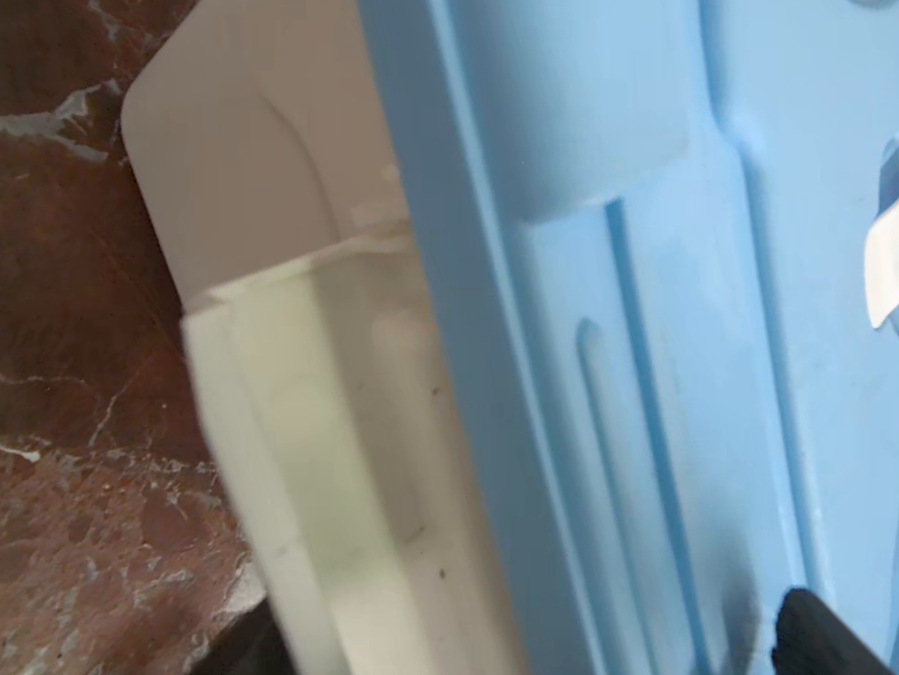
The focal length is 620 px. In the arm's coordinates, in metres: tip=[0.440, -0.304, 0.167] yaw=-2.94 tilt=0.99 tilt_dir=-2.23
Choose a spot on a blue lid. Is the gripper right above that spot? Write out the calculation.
Blue lid: at (615, 109)
Going straight down, the gripper lands at: (536, 630)
Gap right in the picture ≈ -0.020 m, after correcting for the viewing angle (in raw pixels, the point is right of the landing spot)
Gap up in the picture ≈ 0.064 m
Picture right, in the arm's axes = (cos(yaw), sin(yaw)) = (cos(-2.94), sin(-2.94)) = (-0.980, -0.200)
Picture up, in the arm's axes = (-sin(yaw), cos(yaw)) = (0.200, -0.980)
Move = gap right * picture right + gap up * picture up = -0.020 * (-0.980, -0.200) + 0.064 * (0.200, -0.980) = (0.032, -0.059) m
Goal = tip + move = (0.440, -0.304) + (0.032, -0.059) = (0.472, -0.363) m
Length of the move = sqrt(0.032^2 + (-0.059)^2) = 0.067 m
Lined up (within 0.02 m)? 0.067 >= 0.02, so no
